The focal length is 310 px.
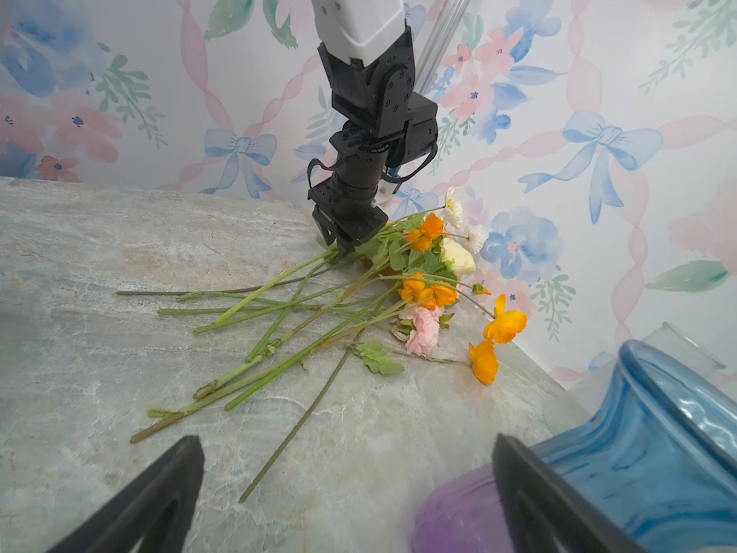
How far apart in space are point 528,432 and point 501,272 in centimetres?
32.9

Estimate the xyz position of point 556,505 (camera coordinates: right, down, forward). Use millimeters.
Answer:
(40, 47, 70)

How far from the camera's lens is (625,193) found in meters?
0.56

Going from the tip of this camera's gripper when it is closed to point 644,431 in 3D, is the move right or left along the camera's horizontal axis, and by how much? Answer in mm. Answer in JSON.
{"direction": "right", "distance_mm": 137}

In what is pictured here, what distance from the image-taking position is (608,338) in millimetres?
593

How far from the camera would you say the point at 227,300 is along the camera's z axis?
1.199 feet

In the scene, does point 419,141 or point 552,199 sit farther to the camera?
point 552,199

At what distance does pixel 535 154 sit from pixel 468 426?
1.683 ft

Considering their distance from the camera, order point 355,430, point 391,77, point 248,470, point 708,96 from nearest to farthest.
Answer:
1. point 248,470
2. point 391,77
3. point 355,430
4. point 708,96

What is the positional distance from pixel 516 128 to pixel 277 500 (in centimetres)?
72.0

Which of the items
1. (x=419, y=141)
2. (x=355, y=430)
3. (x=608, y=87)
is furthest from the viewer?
(x=608, y=87)

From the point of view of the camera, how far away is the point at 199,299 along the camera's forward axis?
34.6 cm

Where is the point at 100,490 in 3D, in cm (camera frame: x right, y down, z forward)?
(-17.6, 13.1, 19.1)

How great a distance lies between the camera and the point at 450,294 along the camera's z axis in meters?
0.48

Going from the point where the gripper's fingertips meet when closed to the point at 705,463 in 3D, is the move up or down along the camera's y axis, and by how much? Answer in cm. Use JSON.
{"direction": "down", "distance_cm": 1.9}

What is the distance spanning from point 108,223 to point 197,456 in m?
0.41

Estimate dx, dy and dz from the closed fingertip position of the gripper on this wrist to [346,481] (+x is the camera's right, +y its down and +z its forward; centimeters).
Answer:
(-1.3, 12.1, 18.2)

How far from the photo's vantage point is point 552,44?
2.002 ft

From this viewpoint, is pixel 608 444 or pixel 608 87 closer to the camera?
pixel 608 444

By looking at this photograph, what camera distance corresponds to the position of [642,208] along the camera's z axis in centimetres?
55.3

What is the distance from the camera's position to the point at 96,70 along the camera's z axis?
381 mm

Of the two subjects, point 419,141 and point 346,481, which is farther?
point 419,141

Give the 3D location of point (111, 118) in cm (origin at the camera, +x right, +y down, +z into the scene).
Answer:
(-37.0, -21.3, 42.0)

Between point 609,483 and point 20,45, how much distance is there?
25.65 inches

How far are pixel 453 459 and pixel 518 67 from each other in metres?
0.69

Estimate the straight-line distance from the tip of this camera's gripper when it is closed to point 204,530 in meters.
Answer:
0.19

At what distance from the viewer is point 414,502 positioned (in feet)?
0.96
